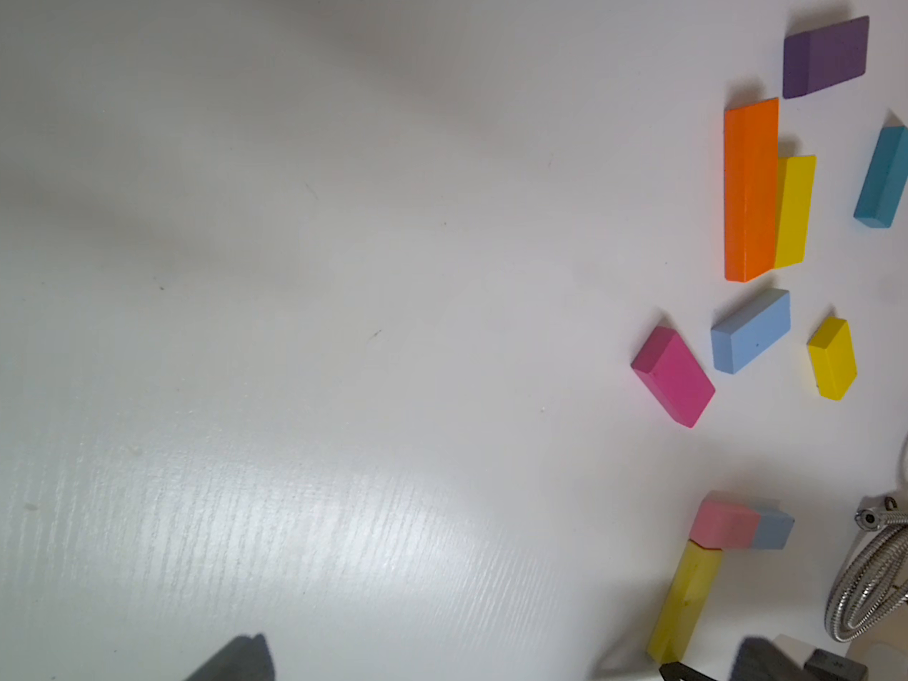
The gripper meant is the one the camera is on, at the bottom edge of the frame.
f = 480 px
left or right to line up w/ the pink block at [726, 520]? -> Relative to the gripper, the pink block at [726, 520] is on the right.
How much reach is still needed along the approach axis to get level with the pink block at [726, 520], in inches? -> In the pointing direction, the distance still to close between the jaws and the pink block at [726, 520] is 8.2in.
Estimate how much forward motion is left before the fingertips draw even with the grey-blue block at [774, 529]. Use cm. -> To be level with the grey-blue block at [774, 529], the gripper must still advance 23.7cm.
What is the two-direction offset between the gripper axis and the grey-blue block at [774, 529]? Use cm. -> The in-plane displacement from the gripper axis to the grey-blue block at [774, 529] amounts to 22.1cm right and 18.2cm down.
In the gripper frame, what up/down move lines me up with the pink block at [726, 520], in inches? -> For the arm to point straight at the pink block at [726, 520], its up/down shift in the end effector's frame is 5.8in down.
